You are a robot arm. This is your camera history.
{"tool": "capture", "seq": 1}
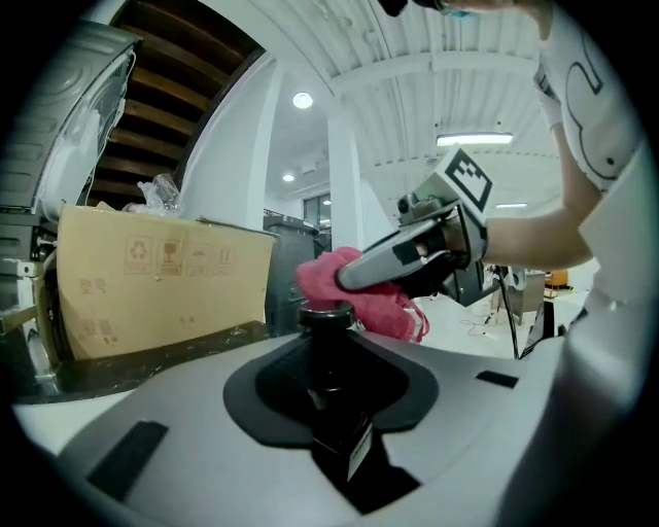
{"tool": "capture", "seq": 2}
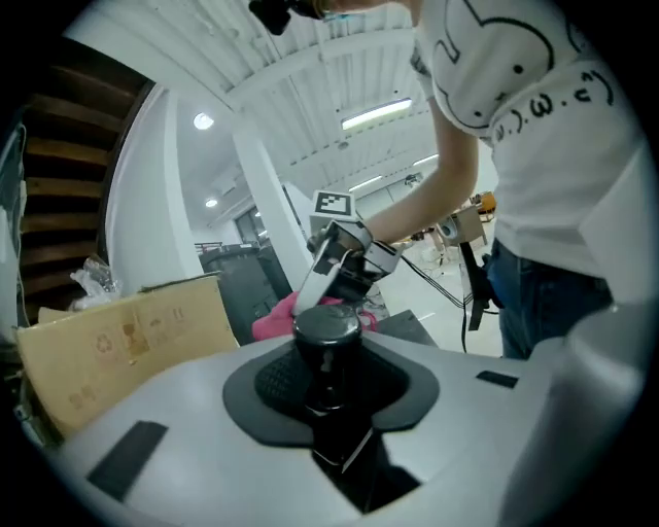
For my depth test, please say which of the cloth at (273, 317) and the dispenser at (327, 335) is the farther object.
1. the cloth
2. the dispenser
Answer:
1. the cloth
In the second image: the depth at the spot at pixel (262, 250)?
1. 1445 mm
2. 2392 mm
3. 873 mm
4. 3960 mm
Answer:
1. 1445 mm
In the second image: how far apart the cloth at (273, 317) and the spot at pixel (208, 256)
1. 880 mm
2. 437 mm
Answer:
1. 880 mm
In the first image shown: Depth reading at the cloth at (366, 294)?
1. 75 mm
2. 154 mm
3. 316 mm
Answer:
2. 154 mm
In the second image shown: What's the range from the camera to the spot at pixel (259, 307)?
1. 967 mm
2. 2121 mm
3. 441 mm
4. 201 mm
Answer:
1. 967 mm
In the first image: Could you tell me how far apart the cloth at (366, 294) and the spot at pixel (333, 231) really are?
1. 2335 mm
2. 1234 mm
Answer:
2. 1234 mm
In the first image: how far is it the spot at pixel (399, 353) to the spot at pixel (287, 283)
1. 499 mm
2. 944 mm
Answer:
2. 944 mm
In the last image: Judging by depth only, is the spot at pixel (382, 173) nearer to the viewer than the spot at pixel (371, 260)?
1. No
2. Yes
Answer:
1. No
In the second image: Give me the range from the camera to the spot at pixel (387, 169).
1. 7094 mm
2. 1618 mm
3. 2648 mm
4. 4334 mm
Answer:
4. 4334 mm
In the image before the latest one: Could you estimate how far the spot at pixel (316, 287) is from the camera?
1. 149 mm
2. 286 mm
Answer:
1. 149 mm
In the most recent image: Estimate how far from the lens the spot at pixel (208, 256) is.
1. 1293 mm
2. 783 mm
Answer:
2. 783 mm
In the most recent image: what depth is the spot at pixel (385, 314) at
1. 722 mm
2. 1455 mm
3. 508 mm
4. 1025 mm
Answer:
1. 722 mm
